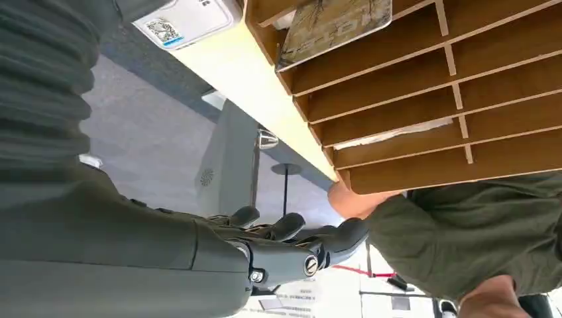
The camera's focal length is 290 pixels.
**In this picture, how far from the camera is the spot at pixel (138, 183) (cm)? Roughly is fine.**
319 cm

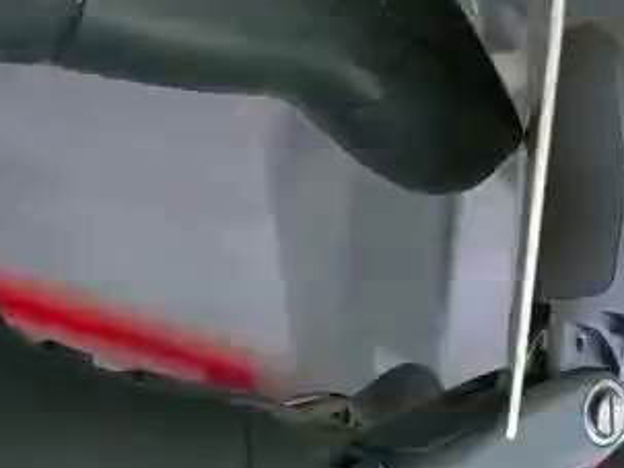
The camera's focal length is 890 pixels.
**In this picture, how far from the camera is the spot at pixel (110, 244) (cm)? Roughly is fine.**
364 cm

